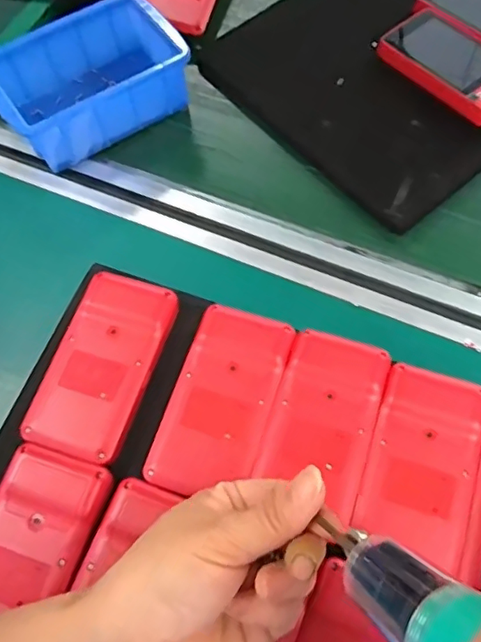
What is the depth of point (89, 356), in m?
0.352
